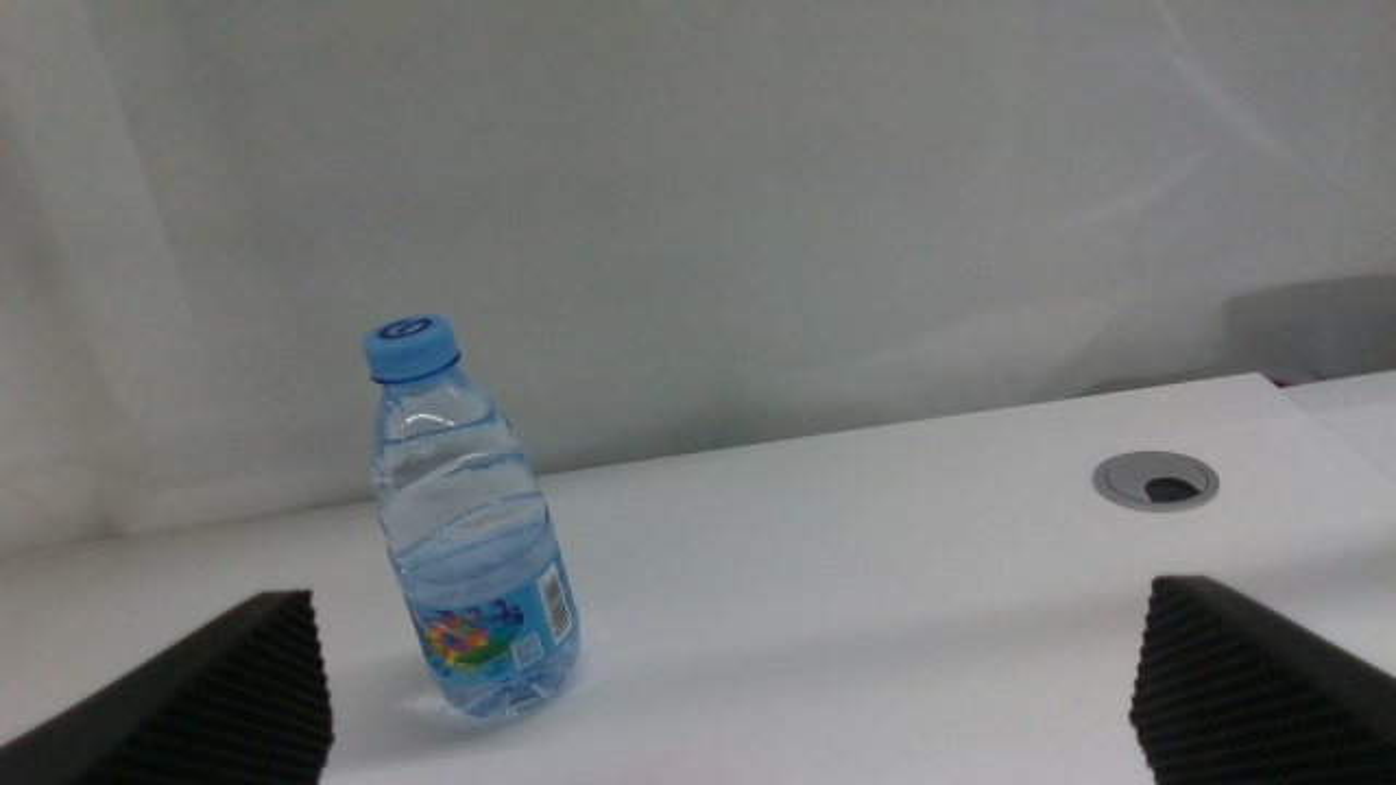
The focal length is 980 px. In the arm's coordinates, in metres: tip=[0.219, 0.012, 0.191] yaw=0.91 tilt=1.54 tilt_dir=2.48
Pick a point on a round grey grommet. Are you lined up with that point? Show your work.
Round grey grommet: pixel (1154, 480)
Spot straight below the gripper: below the image
Error right in the image ≈ 0.197 m
Error up in the image ≈ 0.343 m
Image right, in the arm's axes = (cos(yaw), sin(yaw)) = (cos(0.91), sin(0.91)) = (0.614, 0.790)
Image up, in the arm's axes = (-sin(yaw), cos(yaw)) = (-0.790, 0.614)
Move = error right · image right + error up · image up = 0.197 · (0.614, 0.790) + 0.343 · (-0.790, 0.614) = (-0.150, 0.366) m
Target = tip + move = (0.219, 0.012) + (-0.150, 0.366) = (0.069, 0.378) m
Distance to move = √((-0.150)² + 0.366²) = 0.396 m
Lined up (within 0.02 m)? 0.396 ≥ 0.02, so no
